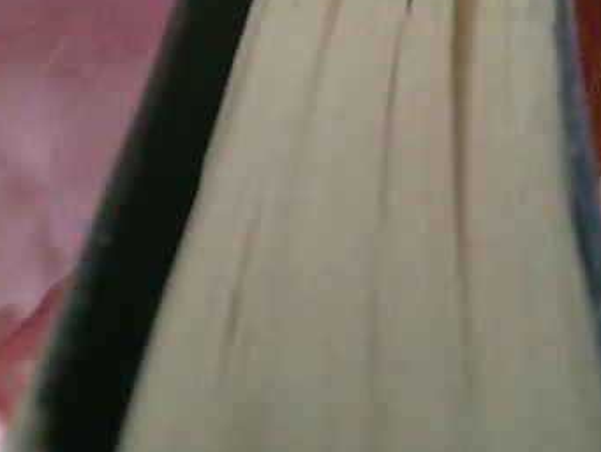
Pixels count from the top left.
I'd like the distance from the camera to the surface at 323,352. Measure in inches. 2.6 in.
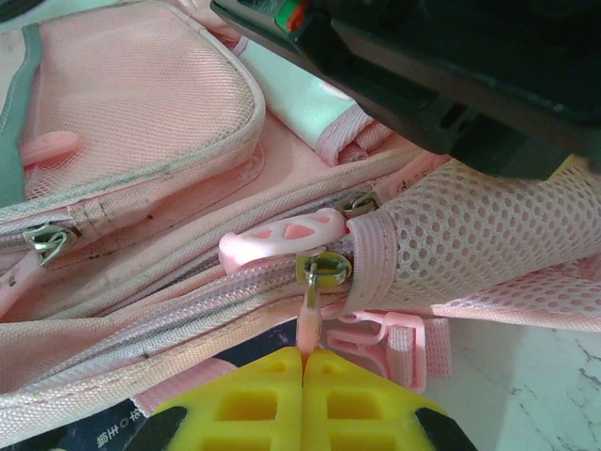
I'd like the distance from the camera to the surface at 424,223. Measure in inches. 3.5 in.
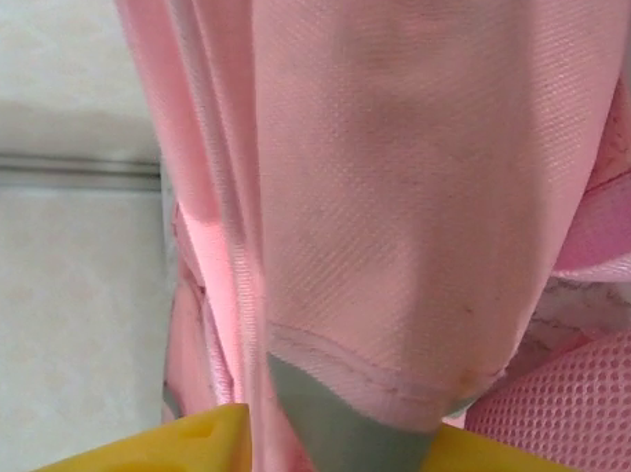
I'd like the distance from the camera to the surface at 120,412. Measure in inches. 25.4 in.
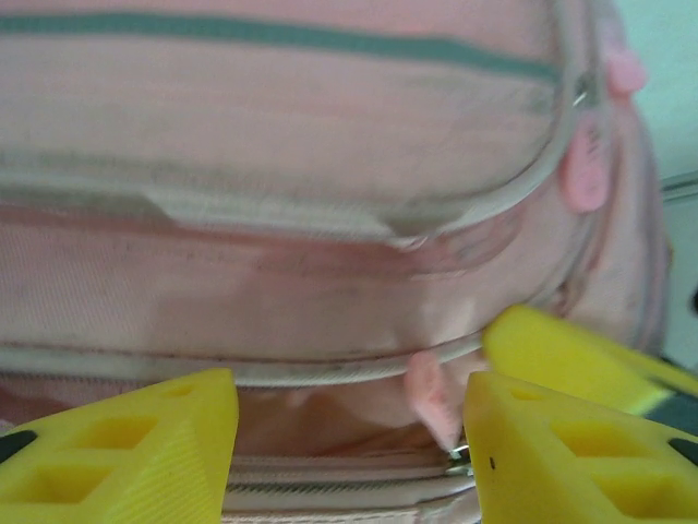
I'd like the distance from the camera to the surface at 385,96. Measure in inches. 4.4 in.
